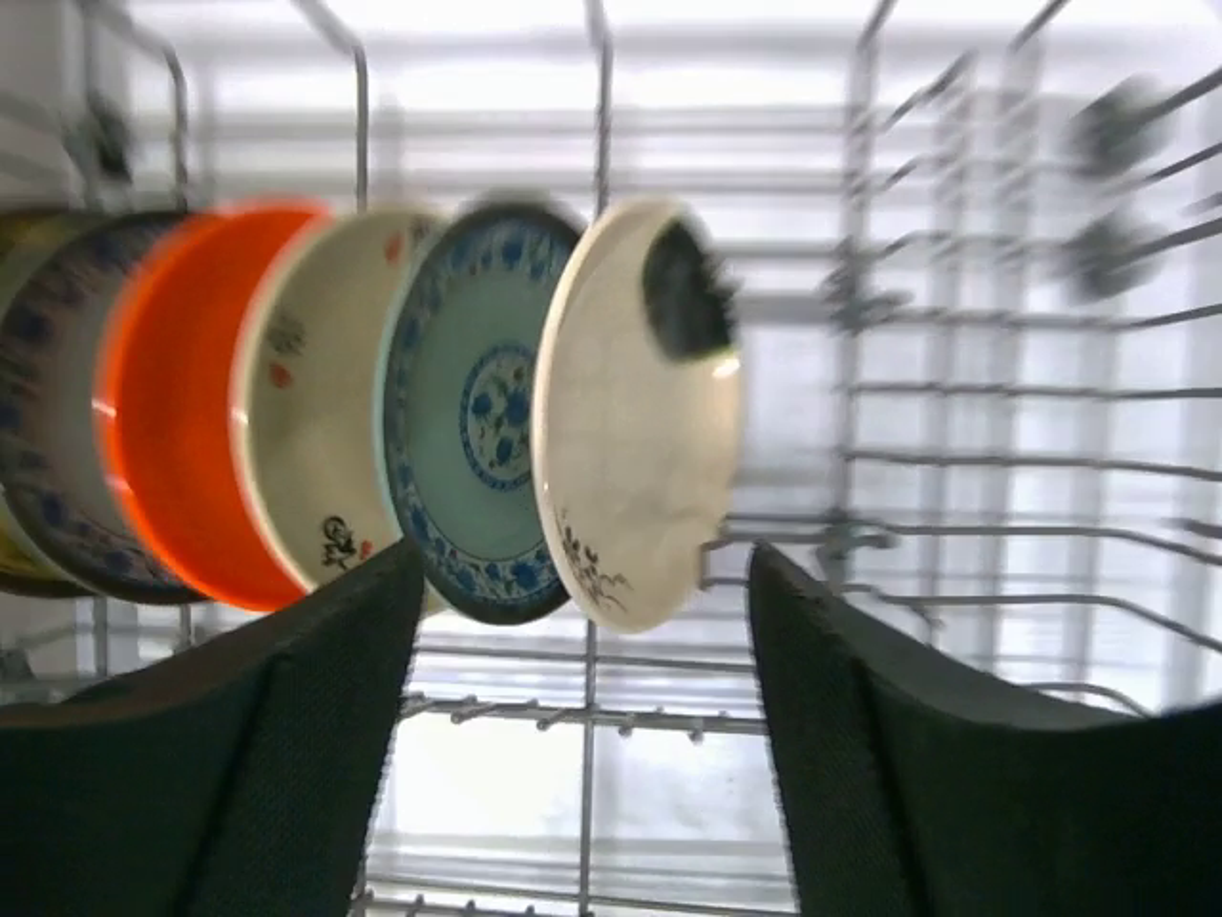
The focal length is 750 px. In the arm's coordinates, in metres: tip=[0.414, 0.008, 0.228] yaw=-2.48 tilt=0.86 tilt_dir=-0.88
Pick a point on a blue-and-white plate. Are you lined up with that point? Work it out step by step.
Blue-and-white plate: pixel (62, 507)
Going straight down, the gripper lands at: (605, 506)
Offset right in the image ≈ -0.183 m
Offset up in the image ≈ -0.001 m
Image right, in the arm's axes = (cos(yaw), sin(yaw)) = (cos(-2.48), sin(-2.48)) = (-0.789, -0.614)
Image up, in the arm's axes = (-sin(yaw), cos(yaw)) = (0.614, -0.789)
Move = offset right × image right + offset up × image up = -0.183 × (-0.789, -0.614) + (-0.001) × (0.614, -0.789) = (0.144, 0.113) m
Target = tip + move = (0.414, 0.008) + (0.144, 0.113) = (0.558, 0.121) m
Distance to move = √(0.144² + 0.113²) = 0.183 m
Lined up (within 0.02 m)? 0.183 ≥ 0.02, so no
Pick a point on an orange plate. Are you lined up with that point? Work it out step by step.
Orange plate: pixel (172, 335)
Going straight down, the gripper lands at: (605, 506)
Offset right in the image ≈ -0.137 m
Offset up in the image ≈ 0.055 m
Image right, in the arm's axes = (cos(yaw), sin(yaw)) = (cos(-2.48), sin(-2.48)) = (-0.789, -0.614)
Image up, in the arm's axes = (-sin(yaw), cos(yaw)) = (0.614, -0.789)
Move = offset right × image right + offset up × image up = -0.137 × (-0.789, -0.614) + 0.055 × (0.614, -0.789) = (0.142, 0.041) m
Target = tip + move = (0.414, 0.008) + (0.142, 0.041) = (0.556, 0.049) m
Distance to move = √(0.142² + 0.041²) = 0.148 m
Lined up (within 0.02 m)? 0.148 ≥ 0.02, so no
